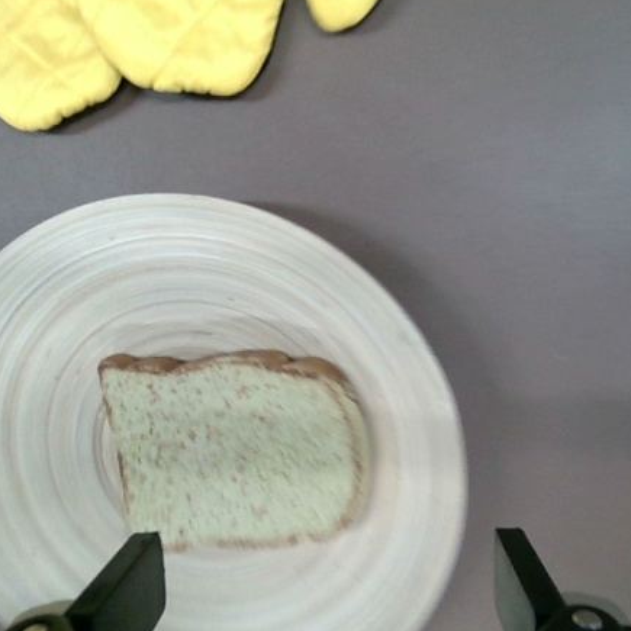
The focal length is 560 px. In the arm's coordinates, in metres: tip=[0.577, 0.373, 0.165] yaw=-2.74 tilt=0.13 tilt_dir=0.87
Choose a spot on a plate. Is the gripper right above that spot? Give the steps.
Plate: at (29, 377)
Where the gripper would land: (371, 409)
Offset right in the picture ≈ -0.185 m
Offset up in the picture ≈ 0.014 m
Picture right, in the arm's axes = (cos(yaw), sin(yaw)) = (cos(-2.74), sin(-2.74)) = (-0.920, -0.391)
Picture up, in the arm's axes = (-sin(yaw), cos(yaw)) = (0.391, -0.920)
Move = offset right × picture right + offset up × picture up = -0.185 × (-0.920, -0.391) + 0.014 × (0.391, -0.920) = (0.176, 0.059) m
New position = tip + move = (0.577, 0.373) + (0.176, 0.059) = (0.753, 0.432) m
Distance to move = √(0.176² + 0.059²) = 0.186 m
Lined up (within 0.02 m)? 0.186 ≥ 0.02, so no
